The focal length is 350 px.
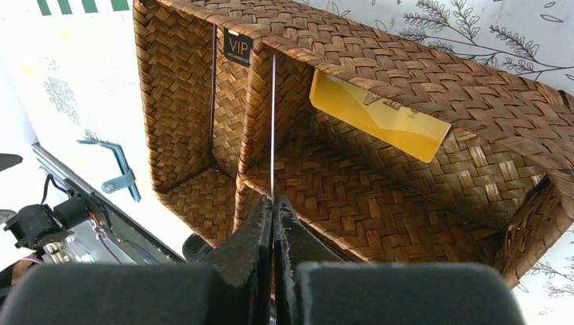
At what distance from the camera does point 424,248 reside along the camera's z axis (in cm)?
20.3

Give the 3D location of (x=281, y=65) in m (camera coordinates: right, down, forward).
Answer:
(-0.004, -0.056, 0.199)

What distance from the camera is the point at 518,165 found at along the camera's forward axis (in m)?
0.196

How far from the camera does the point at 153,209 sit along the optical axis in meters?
0.567

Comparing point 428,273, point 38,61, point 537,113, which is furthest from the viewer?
point 38,61

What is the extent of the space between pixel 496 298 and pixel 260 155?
0.676 ft

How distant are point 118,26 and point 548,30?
40.3 cm

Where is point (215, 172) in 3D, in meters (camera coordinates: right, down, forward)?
(-0.076, 0.010, 0.366)

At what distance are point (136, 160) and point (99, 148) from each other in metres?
0.120

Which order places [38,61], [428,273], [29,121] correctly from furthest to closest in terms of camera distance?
[29,121] → [38,61] → [428,273]

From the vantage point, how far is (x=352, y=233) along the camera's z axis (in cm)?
20.4

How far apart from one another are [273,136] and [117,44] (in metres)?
0.299

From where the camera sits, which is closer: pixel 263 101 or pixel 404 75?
pixel 404 75

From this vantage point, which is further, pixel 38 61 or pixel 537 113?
pixel 38 61

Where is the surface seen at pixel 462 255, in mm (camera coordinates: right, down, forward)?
(102, 54, 205)

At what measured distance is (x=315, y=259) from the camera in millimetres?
79

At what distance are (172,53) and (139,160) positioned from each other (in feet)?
0.972

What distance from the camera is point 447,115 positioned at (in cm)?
13.4

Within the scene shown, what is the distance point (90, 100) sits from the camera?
53.2cm

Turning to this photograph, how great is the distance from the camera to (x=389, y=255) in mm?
195

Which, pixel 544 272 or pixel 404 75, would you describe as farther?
pixel 544 272

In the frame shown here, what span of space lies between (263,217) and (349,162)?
159 millimetres

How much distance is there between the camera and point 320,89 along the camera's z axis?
0.750 ft
